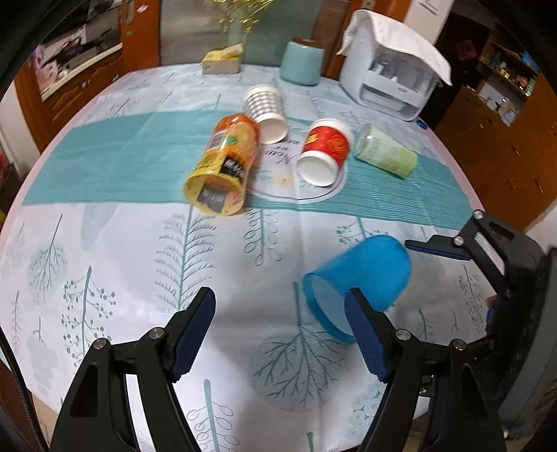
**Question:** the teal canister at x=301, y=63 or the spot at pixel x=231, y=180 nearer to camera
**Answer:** spot at pixel x=231, y=180

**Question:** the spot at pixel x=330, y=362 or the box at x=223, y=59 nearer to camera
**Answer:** spot at pixel x=330, y=362

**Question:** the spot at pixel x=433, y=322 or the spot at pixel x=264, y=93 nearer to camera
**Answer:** spot at pixel x=433, y=322

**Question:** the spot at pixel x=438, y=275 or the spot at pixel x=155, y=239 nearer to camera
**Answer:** spot at pixel x=155, y=239

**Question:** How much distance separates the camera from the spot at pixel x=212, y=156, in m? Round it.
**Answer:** 0.19

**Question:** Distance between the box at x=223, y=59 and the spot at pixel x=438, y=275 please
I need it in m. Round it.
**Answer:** 0.67

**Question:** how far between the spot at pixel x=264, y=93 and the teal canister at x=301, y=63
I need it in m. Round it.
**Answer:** 0.29

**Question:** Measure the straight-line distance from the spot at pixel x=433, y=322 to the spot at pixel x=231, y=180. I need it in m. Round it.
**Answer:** 0.29

